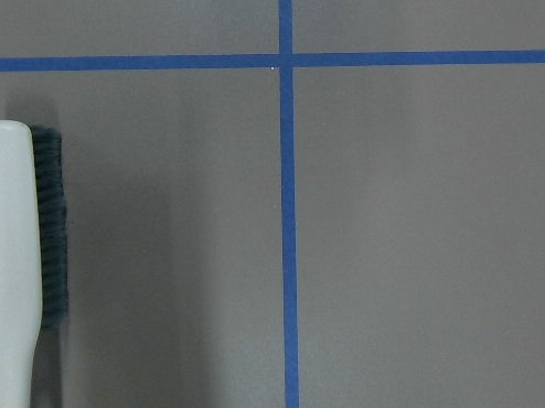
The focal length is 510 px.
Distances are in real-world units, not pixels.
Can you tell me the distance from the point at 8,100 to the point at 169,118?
0.394 ft

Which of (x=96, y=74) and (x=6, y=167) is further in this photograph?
(x=96, y=74)

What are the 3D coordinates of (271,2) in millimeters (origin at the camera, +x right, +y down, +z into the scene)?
(0, -152, 379)

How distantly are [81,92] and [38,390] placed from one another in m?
0.223

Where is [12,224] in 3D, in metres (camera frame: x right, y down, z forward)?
(-0.172, 0.013, 0.346)

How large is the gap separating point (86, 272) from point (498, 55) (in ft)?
1.148

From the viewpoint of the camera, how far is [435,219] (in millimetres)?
382

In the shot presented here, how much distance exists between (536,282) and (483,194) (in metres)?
0.078

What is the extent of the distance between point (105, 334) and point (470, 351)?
273mm

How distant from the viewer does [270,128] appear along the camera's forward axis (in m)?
0.382

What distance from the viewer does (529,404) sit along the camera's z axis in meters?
0.385

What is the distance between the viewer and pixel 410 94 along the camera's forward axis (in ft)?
1.247

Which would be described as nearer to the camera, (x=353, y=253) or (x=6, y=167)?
(x=6, y=167)

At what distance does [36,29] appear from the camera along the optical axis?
15.02 inches

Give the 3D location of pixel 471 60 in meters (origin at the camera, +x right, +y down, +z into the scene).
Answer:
(0.151, -0.109, 0.378)

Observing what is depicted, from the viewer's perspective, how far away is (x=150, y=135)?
383 mm

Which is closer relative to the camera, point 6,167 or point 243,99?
point 6,167

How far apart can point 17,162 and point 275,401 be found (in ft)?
0.816

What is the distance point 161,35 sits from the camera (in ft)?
1.249

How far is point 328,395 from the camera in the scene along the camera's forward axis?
1.267 feet

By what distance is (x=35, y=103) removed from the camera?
38.4 centimetres
